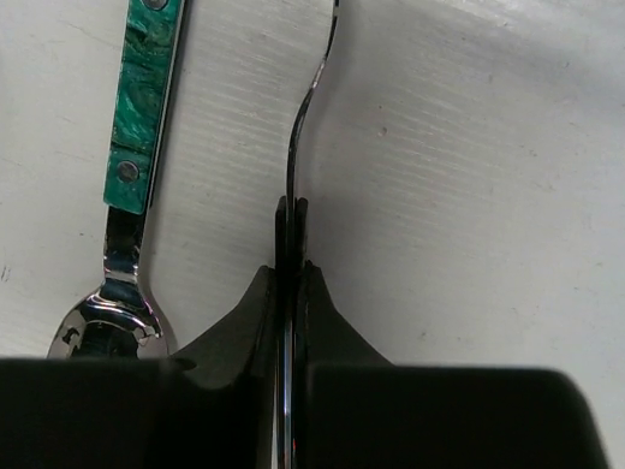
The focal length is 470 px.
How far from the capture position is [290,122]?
129 mm

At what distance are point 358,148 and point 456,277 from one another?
5.1 cm

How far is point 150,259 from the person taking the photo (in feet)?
0.50

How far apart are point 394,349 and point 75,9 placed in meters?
0.14

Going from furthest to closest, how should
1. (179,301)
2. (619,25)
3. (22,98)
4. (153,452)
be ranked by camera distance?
1. (179,301)
2. (22,98)
3. (619,25)
4. (153,452)

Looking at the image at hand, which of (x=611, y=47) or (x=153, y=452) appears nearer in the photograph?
(x=153, y=452)

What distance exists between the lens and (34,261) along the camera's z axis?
159 millimetres

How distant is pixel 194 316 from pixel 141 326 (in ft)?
0.06

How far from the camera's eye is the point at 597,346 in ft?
0.49

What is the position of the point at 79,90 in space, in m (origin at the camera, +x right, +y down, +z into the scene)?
(-0.066, -0.041, 0.131)

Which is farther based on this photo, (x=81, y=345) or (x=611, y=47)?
(x=81, y=345)

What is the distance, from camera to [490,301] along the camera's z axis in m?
0.15

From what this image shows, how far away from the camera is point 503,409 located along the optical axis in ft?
0.11

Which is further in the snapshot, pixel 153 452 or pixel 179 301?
pixel 179 301

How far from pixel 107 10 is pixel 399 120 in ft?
0.27

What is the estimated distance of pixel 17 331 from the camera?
174 millimetres

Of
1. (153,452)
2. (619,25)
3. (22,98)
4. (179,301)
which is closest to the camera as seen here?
(153,452)

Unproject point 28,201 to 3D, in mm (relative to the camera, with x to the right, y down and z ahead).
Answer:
(-91, -11, 149)

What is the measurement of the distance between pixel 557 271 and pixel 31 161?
0.535 ft

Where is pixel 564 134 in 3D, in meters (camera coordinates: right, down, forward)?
(0.067, -0.027, 0.123)

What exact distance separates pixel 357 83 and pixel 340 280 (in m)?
0.06

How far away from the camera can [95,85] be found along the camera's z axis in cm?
13.0

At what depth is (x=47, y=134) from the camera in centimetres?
13.8
